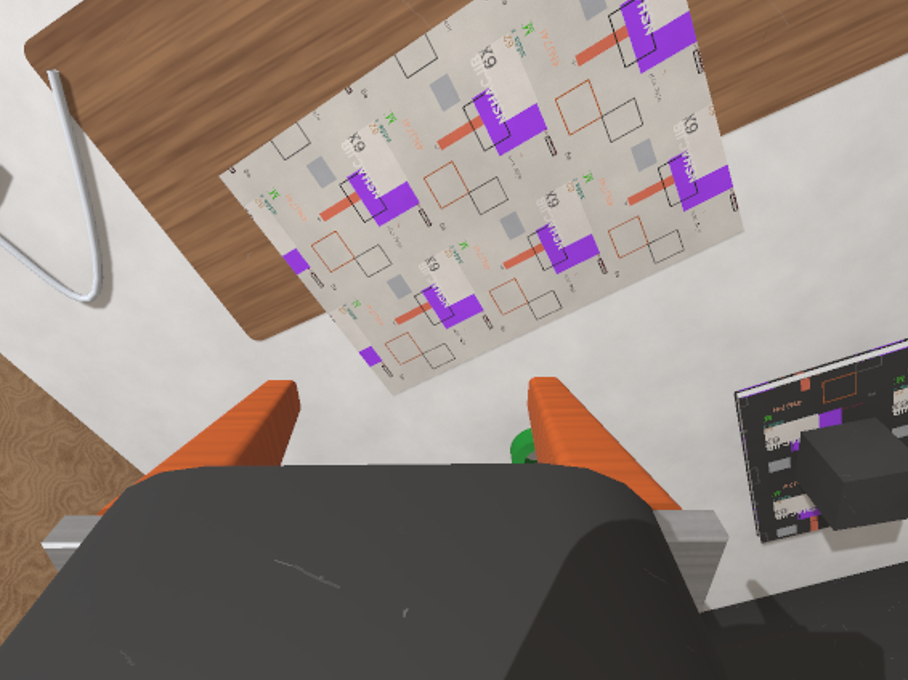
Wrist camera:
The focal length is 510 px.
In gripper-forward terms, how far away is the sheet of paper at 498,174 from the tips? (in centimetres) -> Approx. 25.7 centimetres.
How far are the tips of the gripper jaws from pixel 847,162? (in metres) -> Approx. 0.373 metres.
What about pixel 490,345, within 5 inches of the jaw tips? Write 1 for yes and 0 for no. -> 0
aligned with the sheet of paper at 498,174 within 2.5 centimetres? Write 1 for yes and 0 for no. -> 0
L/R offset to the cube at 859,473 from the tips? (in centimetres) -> 33.3 centimetres right.
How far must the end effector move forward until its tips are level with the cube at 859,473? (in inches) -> Approx. 8.1 inches.
